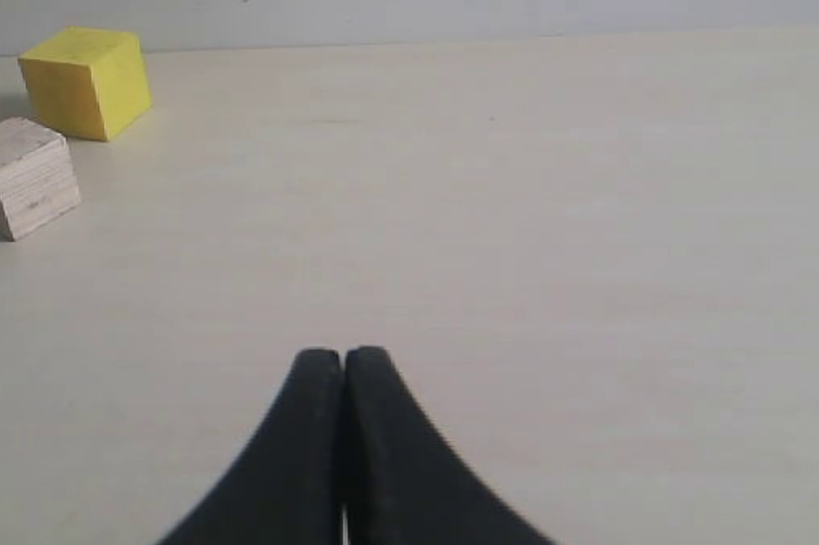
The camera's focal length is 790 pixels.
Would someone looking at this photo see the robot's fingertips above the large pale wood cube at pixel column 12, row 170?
No.

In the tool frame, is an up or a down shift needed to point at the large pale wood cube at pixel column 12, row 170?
It's down.

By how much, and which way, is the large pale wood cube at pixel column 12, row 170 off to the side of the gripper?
18.1 cm to the left, more or less.

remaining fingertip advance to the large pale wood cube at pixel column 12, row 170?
33.2 cm forward.

